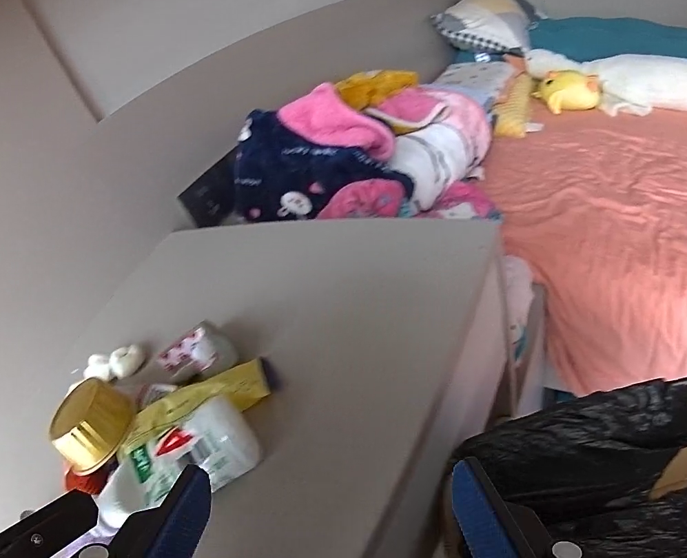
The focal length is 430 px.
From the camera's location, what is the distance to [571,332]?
716 mm

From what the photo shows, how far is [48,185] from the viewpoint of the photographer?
0.454m

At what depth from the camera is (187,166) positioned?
0.648 metres

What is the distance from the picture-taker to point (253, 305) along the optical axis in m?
0.390

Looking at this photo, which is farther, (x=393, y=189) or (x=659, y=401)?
(x=393, y=189)

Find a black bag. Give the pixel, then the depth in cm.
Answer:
(654, 519), 32.8 cm

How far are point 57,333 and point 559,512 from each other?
64.8cm

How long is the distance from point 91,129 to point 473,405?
0.589 metres

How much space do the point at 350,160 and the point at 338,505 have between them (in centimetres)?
46.5

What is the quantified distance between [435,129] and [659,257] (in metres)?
0.488

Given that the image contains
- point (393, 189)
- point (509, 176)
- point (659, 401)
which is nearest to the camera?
point (659, 401)

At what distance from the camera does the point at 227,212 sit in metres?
0.710

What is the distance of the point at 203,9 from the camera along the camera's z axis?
24.79 inches

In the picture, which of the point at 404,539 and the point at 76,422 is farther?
the point at 76,422

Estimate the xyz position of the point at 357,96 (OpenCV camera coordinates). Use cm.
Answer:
(2.7, -34.0, 73.3)

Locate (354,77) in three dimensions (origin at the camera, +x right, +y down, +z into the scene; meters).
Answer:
(0.027, -0.464, 0.891)

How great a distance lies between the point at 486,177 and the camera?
93.2 centimetres

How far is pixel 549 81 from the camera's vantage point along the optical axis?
3.744 ft

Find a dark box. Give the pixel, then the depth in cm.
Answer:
(211,195), 68.4 cm
